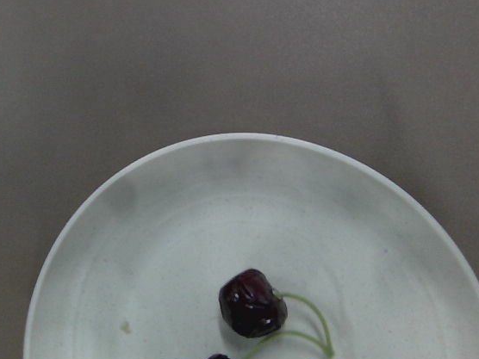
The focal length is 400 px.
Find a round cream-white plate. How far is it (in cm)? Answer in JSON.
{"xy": [149, 217], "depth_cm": 19.9}
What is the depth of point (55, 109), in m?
0.227
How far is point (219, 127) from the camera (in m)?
0.207
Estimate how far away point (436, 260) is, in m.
0.164
